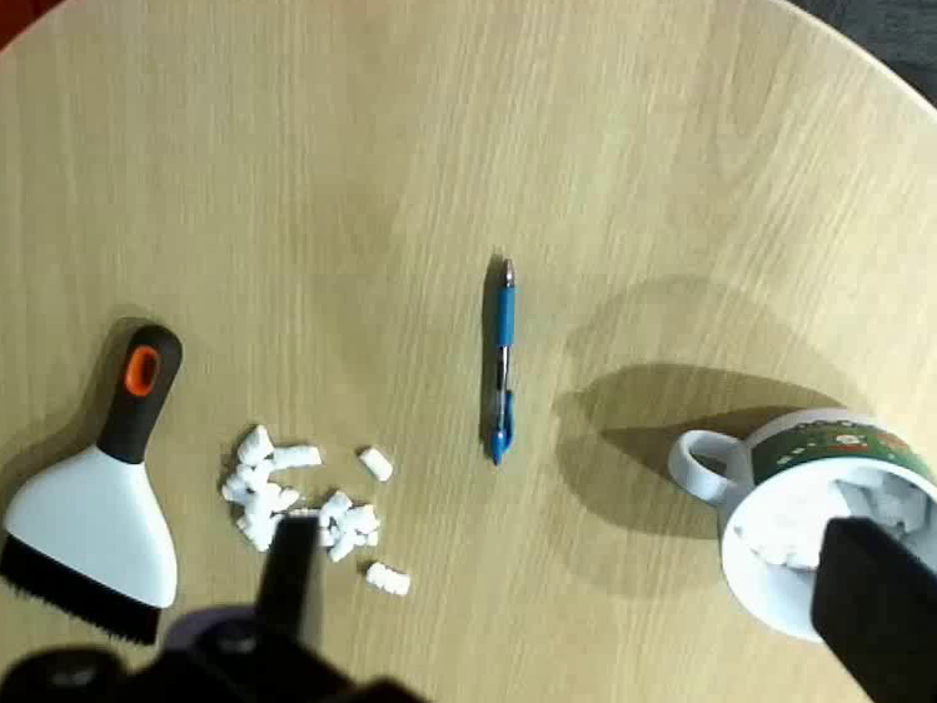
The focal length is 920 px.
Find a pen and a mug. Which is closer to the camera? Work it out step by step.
Pen: at (503, 340), depth ≈ 57.0 cm
Mug: at (848, 447), depth ≈ 48.7 cm
Compare the depths: 48.7 < 57.0
Closer to the camera: mug
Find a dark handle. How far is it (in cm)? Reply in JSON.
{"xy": [140, 397], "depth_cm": 62.2}
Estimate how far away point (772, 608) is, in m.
0.535
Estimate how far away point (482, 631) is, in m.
0.698
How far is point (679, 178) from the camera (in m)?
0.509
